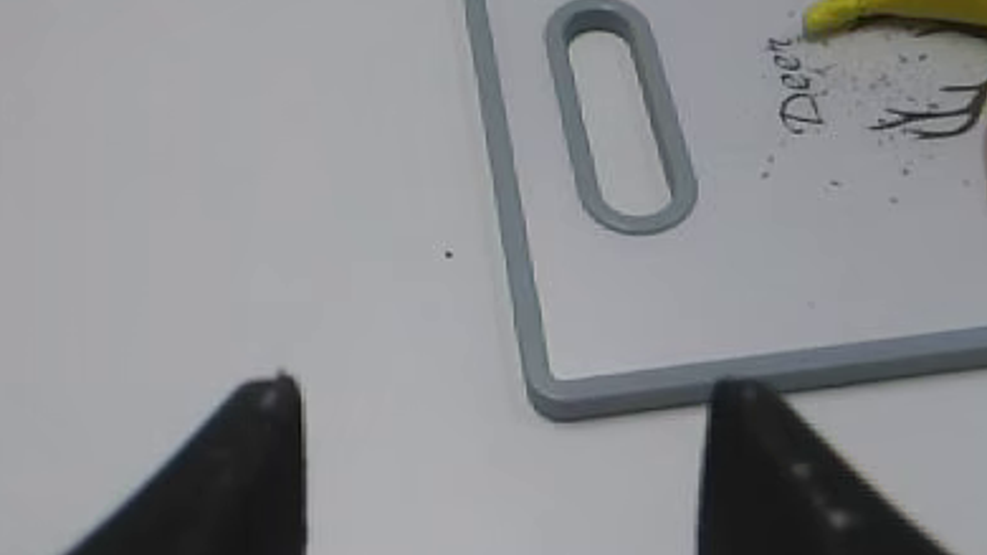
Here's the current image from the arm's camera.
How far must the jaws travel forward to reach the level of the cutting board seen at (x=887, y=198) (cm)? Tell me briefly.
Estimated 28cm.
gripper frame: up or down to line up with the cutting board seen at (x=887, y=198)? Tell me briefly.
You'd move down.
